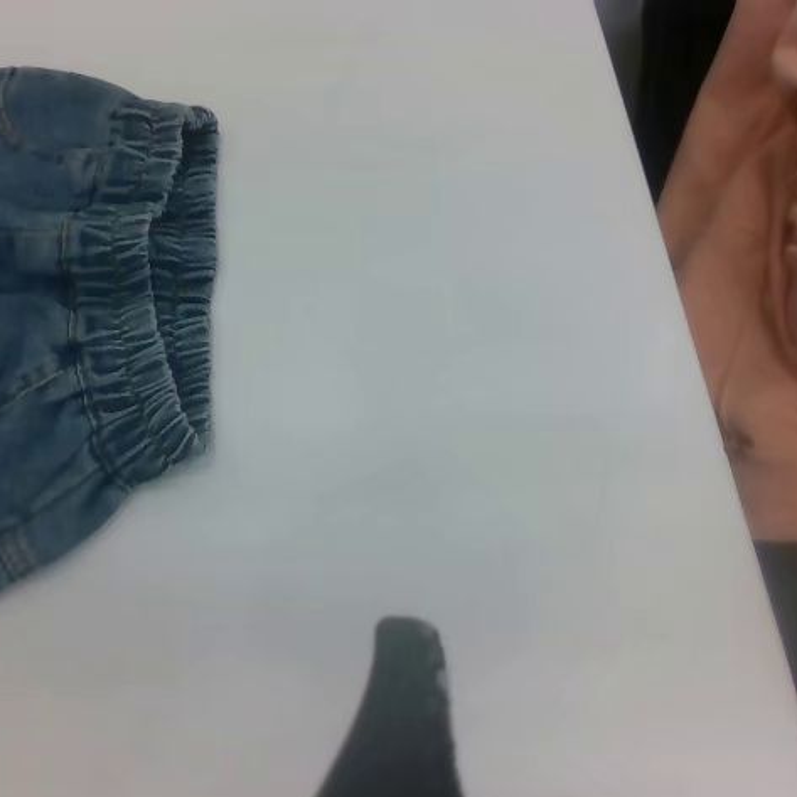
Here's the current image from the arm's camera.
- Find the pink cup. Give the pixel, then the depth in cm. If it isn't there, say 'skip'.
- skip
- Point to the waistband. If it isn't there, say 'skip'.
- (139,287)
